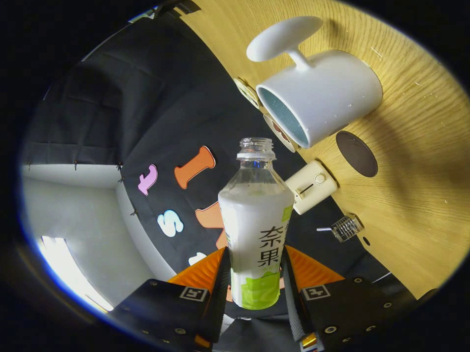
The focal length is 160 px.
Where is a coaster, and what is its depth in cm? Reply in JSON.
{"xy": [356, 153], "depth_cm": 19.7}
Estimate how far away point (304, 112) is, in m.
0.08
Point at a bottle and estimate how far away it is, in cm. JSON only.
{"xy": [255, 229], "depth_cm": 9.9}
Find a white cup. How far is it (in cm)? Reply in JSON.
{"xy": [325, 96], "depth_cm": 7.9}
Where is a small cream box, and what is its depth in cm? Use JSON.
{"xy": [310, 187], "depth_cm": 40.8}
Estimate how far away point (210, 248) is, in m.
0.86
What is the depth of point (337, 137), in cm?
21.9
